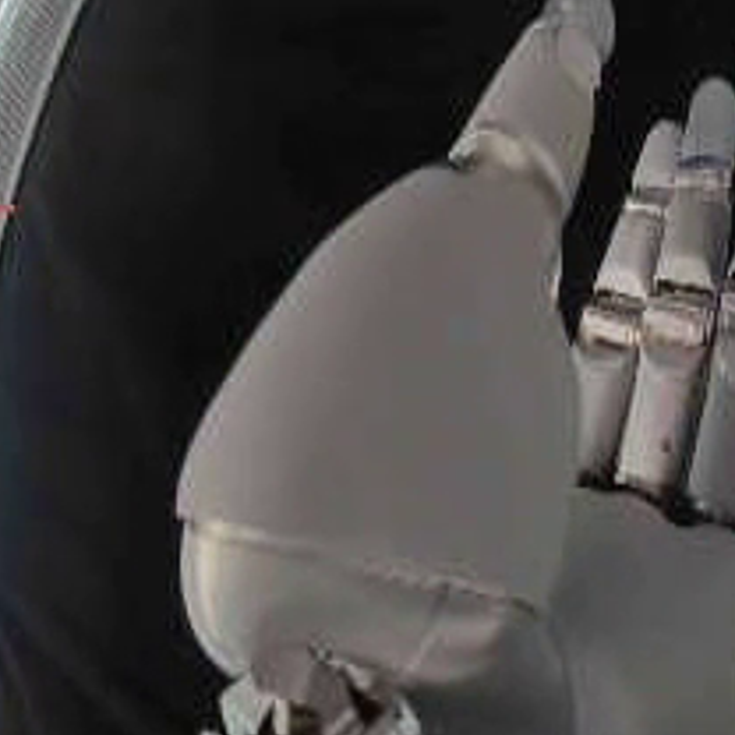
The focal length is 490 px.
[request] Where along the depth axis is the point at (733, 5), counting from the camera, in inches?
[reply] 17.7 in
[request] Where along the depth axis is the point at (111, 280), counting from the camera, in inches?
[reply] 35.8 in
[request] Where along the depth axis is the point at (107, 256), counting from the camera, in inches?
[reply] 36.6 in
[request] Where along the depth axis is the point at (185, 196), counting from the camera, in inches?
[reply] 33.4 in
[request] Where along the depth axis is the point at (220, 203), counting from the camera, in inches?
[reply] 31.7 in
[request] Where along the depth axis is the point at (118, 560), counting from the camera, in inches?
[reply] 31.3 in
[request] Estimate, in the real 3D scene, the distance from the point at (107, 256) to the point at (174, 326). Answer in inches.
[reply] 10.2 in
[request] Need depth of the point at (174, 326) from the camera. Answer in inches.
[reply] 31.9 in
